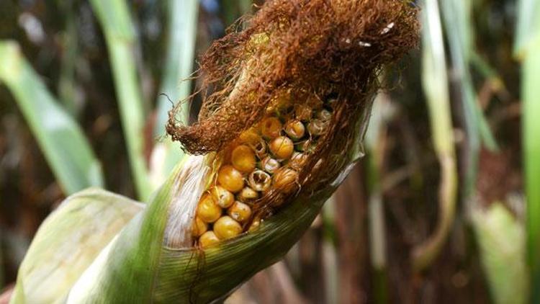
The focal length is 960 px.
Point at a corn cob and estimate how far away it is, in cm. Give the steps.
Position in the image: (255, 178)
Edge pixels: (195, 244), (320, 106)
Apparent span = sqrt((320 - 195)^2 + (244 - 106)^2) = 186 px
Physical span ≈ 6.2 cm
Distance from the camera = focal length * physical span / apparent span = 960 * 6.2 / 186 = 32.0 cm
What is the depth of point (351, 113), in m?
0.314
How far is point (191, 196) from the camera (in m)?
0.320
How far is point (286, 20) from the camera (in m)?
0.315
